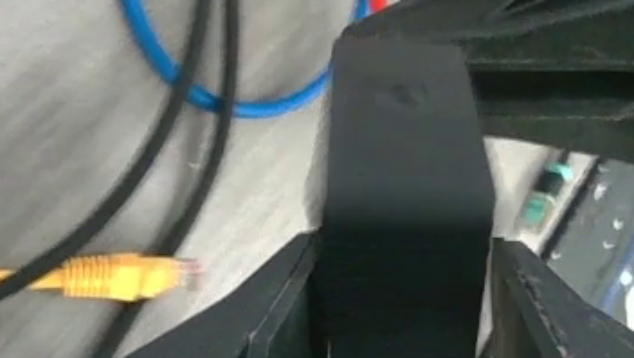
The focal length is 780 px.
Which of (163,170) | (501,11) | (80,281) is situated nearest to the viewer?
(501,11)

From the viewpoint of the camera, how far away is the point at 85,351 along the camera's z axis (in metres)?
0.27

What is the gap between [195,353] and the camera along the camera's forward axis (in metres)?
0.09

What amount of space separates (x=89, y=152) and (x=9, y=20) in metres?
0.05

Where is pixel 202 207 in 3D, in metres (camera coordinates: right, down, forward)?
(-0.040, 0.010, 0.291)

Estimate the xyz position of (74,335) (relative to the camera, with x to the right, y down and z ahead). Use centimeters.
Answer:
(-7.7, 5.0, 26.5)

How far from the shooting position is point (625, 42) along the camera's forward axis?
16.2 centimetres

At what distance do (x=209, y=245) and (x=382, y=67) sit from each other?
0.17 meters

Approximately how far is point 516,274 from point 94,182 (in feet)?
0.61

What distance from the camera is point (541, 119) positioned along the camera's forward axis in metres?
0.18

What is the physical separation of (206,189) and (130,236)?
29 mm

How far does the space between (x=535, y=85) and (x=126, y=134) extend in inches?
5.75

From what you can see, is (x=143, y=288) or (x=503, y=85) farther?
(x=143, y=288)

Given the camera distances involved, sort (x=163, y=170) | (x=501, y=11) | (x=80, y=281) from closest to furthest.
1. (x=501, y=11)
2. (x=80, y=281)
3. (x=163, y=170)

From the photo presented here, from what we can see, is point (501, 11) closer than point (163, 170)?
Yes

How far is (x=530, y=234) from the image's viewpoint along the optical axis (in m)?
0.41

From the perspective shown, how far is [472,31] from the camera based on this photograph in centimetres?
18.0

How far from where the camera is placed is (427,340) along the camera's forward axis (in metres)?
0.12

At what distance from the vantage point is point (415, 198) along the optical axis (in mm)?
115

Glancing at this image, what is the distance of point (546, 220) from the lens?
419 millimetres

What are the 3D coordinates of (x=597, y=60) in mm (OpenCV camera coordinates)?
(63, -27, 168)

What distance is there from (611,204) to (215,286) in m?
0.27

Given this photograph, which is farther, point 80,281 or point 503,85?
point 80,281
